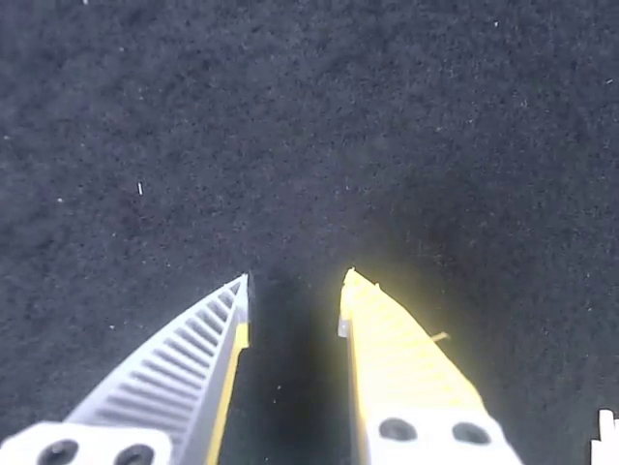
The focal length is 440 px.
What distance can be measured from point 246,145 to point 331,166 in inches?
1.09

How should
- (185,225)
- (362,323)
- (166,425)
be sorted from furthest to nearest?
(185,225) > (362,323) > (166,425)

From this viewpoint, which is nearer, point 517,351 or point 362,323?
point 362,323

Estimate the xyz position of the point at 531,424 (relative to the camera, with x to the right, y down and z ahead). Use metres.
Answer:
(0.085, 0.072, 0.161)

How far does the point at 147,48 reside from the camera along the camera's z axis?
12.7cm

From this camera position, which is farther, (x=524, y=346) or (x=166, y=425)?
(x=524, y=346)

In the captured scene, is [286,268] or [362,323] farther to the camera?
[286,268]

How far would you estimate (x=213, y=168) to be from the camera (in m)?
0.134

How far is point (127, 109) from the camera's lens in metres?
0.127

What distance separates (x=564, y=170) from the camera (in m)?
0.158

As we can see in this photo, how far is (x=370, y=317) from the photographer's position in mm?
107

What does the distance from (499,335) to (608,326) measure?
0.046 m

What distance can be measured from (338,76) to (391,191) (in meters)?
0.041

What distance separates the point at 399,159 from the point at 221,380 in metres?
0.090

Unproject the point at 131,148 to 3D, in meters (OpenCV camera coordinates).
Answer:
(-0.049, -0.023, 0.128)

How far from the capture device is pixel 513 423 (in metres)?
0.160

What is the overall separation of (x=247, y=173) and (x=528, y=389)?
127mm

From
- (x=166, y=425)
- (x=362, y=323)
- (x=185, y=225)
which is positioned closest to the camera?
(x=166, y=425)

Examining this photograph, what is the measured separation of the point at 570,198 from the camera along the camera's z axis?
159mm

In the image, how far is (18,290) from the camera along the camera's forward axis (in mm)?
125

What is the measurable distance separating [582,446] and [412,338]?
0.120 metres

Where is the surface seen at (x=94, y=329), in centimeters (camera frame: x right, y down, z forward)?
(-6.0, 3.0, 13.0)

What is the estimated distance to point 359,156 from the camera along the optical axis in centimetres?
14.3
